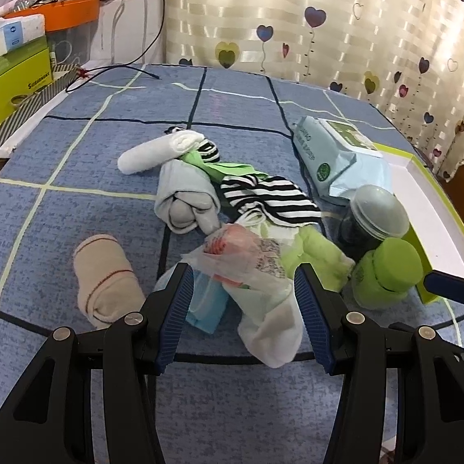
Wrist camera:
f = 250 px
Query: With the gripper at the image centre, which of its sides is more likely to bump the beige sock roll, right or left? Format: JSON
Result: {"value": "left"}
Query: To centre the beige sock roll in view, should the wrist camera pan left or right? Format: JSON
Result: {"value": "left"}
